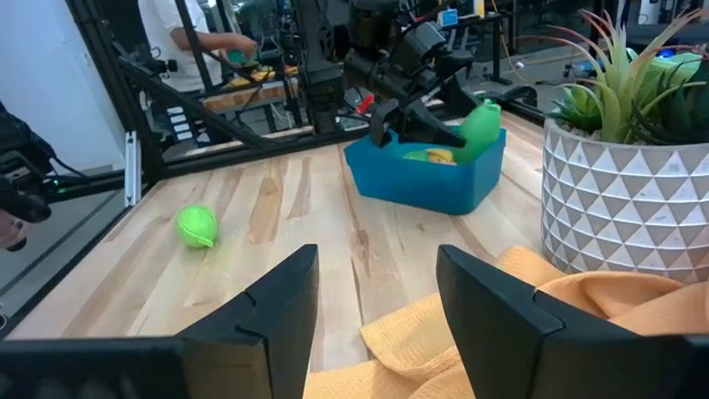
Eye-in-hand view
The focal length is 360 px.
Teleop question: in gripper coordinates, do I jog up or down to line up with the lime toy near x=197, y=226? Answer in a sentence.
The gripper should go down.
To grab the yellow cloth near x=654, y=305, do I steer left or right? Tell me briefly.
Hmm, right.
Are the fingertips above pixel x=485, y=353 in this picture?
Yes.
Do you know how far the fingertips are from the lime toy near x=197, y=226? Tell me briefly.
Approximately 0.40 m.
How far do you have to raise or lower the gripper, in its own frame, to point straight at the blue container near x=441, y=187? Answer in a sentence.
It's 0.08 m down in the gripper's frame.
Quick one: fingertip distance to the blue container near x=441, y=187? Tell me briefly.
0.32 m from the fingertips.
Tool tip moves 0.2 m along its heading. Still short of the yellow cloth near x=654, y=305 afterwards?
no
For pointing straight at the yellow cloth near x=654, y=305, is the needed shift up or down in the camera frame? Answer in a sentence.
Nudge it down.
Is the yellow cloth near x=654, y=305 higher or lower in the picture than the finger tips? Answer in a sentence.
In the picture, the yellow cloth near x=654, y=305 appears lower than the finger tips.
